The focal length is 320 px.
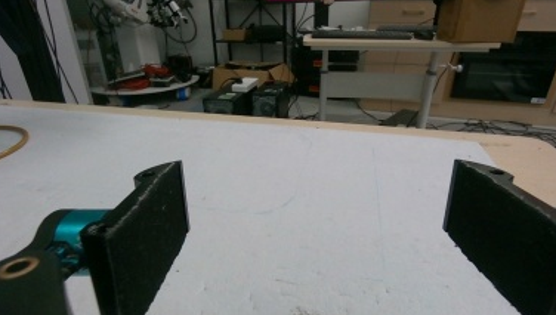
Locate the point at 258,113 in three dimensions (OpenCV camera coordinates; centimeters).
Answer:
(-11.3, -25.2, 184.6)

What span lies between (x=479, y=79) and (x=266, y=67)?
1.671 m

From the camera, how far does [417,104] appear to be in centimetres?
253.4

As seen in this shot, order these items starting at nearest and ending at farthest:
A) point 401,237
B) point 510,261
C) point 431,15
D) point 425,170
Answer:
point 510,261 → point 401,237 → point 425,170 → point 431,15

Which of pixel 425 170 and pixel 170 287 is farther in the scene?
pixel 425 170

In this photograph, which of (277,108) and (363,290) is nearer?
(363,290)

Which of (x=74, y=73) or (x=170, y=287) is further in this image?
(x=74, y=73)

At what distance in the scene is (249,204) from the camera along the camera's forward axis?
0.885 feet

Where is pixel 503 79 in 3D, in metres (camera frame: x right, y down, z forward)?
(1.624, -0.565, 2.289)

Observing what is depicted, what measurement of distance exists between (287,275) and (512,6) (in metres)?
1.527

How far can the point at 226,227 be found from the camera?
0.243 metres

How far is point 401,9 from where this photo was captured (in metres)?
2.280

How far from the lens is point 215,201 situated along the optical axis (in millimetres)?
275

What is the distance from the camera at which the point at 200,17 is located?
3308 millimetres

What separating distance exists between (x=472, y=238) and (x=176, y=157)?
31.2cm

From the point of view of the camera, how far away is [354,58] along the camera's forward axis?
263.8 cm

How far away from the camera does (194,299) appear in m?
0.184

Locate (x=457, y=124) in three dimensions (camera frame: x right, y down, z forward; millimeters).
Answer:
(1311, -237, 2324)

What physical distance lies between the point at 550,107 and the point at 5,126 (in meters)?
2.929

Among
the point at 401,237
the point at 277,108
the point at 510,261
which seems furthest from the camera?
the point at 277,108

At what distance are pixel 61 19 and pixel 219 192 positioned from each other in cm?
243.4

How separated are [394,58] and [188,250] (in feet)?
7.944

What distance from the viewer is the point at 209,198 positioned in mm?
278
